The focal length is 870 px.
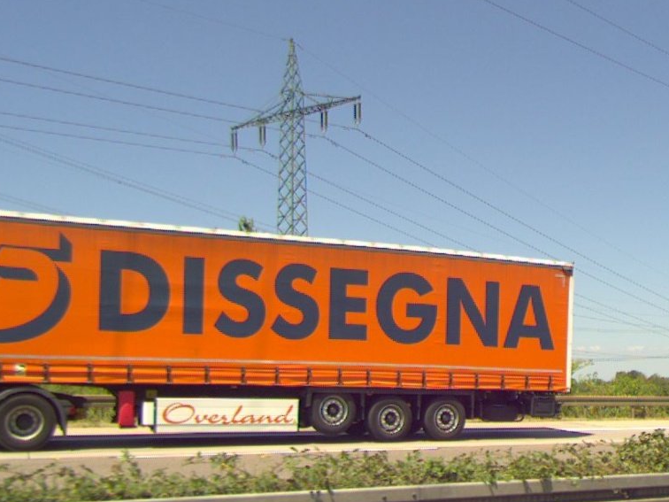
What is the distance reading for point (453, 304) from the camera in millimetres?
19191

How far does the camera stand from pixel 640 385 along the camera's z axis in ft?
103

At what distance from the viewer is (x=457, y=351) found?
62.6ft

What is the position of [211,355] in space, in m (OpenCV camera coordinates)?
(-2.29, 1.95, 17.31)

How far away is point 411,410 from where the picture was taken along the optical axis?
18.6 metres

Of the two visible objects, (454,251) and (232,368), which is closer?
(232,368)

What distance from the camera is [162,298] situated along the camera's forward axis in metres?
17.2

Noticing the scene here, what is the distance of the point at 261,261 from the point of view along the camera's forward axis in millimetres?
17908

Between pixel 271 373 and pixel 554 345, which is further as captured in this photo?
pixel 554 345

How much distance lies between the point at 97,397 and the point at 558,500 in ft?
39.2

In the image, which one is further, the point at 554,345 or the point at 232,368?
the point at 554,345

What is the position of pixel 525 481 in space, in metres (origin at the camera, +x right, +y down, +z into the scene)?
(1.37, 1.59, 6.08)

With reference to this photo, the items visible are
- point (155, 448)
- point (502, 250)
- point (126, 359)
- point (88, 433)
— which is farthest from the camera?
point (502, 250)

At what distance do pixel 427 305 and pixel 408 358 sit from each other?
1.17m

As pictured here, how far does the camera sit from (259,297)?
1779 cm

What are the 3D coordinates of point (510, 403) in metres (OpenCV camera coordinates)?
(4.00, 3.31, 19.48)

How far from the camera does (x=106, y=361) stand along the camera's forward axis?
55.1ft

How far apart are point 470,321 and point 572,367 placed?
3005 millimetres

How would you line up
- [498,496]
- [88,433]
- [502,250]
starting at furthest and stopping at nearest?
[502,250], [88,433], [498,496]

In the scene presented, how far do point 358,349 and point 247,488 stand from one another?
41.7 feet

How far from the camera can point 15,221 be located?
16.5 meters

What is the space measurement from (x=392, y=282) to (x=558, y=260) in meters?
4.29

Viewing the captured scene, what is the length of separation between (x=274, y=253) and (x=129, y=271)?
2729 mm
